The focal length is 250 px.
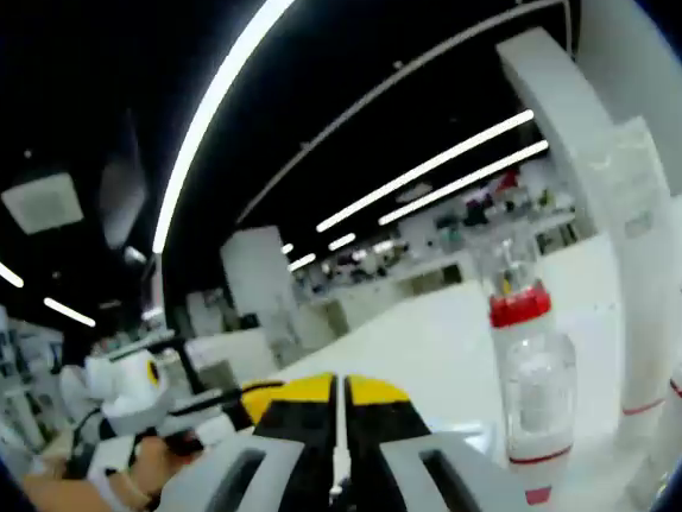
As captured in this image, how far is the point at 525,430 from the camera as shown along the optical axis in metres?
0.087

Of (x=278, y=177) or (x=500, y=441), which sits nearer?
(x=500, y=441)

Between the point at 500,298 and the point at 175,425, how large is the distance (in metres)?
0.248

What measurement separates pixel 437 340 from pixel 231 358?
1.763 meters

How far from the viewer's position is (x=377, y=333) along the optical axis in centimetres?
67.3

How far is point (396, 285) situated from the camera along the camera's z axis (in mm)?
2695

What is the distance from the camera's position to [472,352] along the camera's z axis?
32.2 cm

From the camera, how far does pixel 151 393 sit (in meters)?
0.144

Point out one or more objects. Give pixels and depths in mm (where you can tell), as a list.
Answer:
- red collar (522, 307): 95 mm
- tall tube (644, 289)

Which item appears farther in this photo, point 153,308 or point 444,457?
point 153,308

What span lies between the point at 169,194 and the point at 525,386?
340.6 centimetres

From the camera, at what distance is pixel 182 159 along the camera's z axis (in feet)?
6.797

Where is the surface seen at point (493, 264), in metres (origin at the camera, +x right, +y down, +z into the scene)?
(0.076, 0.004, 0.110)

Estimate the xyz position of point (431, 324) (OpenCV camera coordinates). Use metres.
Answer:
(0.213, 0.160, 0.549)

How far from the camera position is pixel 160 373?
0.597ft

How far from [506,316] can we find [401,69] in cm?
272.9

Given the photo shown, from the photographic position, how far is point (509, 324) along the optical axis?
0.099 meters
